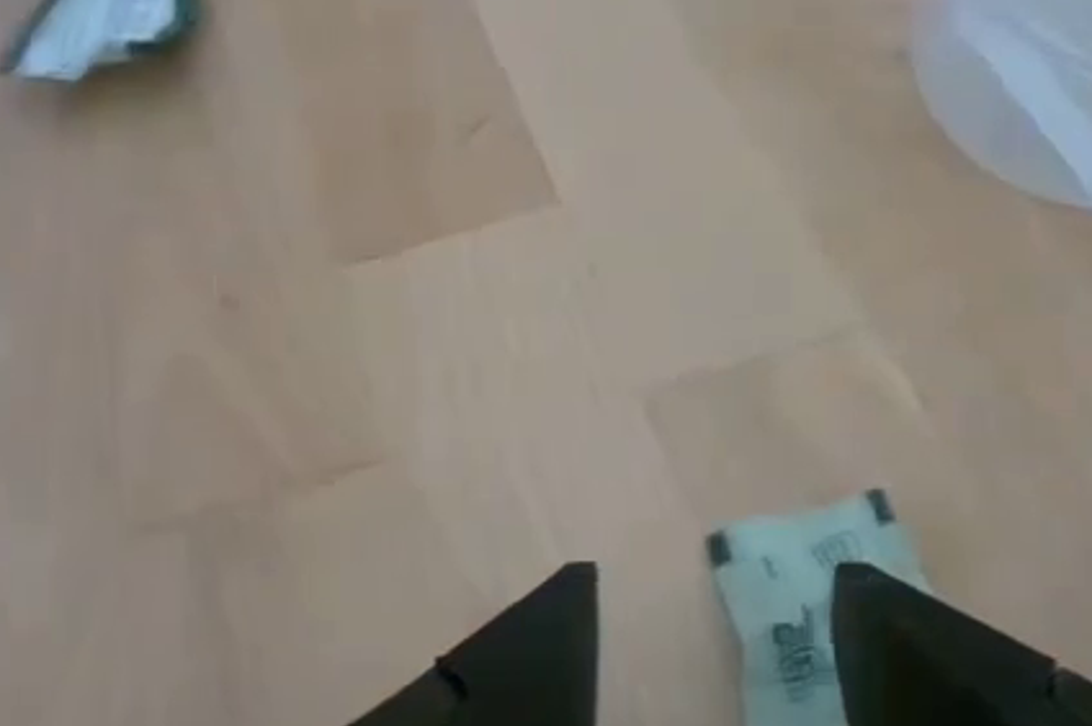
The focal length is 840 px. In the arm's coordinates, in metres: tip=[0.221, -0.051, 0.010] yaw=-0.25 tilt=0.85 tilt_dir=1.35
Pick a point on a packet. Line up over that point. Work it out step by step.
Packet: at (797, 668)
Spot straight below the gripper: (704, 647)
Offset right in the image ≈ 0.014 m
Offset up in the image ≈ -0.003 m
Image right, in the arm's axes = (cos(yaw), sin(yaw)) = (cos(-0.25), sin(-0.25)) = (0.969, -0.247)
Image up, in the arm's axes = (-sin(yaw), cos(yaw)) = (0.247, 0.969)
Move = offset right · image right + offset up · image up = 0.014 · (0.969, -0.247) + (-0.003) · (0.247, 0.969) = (0.013, -0.006) m
Goal = tip + move = (0.221, -0.051) + (0.013, -0.006) = (0.234, -0.057) m
Length of the move = √(0.013² + (-0.006)²) = 0.014 m
Lined up to begin with (within 0.02 m)? 0.014 < 0.02, so yes
